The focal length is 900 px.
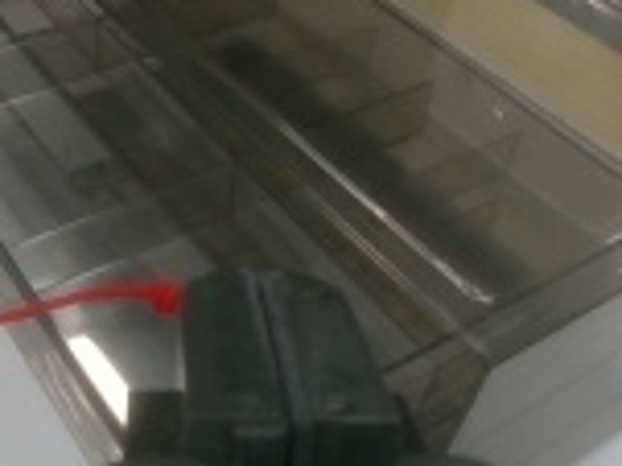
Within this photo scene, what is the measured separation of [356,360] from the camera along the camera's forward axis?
0.091 meters

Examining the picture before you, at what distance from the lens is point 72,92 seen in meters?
0.267

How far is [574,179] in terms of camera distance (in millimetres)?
287

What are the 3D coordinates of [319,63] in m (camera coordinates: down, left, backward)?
(-0.054, -0.001, -0.297)

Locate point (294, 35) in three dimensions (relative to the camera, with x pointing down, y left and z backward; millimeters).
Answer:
(-64, 7, -298)

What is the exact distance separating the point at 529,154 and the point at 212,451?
23.1cm

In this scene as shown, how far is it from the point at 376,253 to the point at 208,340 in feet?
0.320

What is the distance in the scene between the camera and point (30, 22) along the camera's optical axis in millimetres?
279

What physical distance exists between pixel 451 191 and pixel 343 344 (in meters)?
0.211

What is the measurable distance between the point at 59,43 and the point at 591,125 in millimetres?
161

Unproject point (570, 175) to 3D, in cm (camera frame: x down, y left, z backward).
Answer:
(-1.7, -7.7, -28.7)

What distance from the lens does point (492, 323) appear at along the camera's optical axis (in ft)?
0.565

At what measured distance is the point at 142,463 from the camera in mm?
74

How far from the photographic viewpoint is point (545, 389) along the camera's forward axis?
0.202 metres

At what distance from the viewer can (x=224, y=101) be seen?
0.221m

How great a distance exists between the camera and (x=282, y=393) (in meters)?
0.085

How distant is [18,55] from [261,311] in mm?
192

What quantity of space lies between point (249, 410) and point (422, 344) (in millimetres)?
104
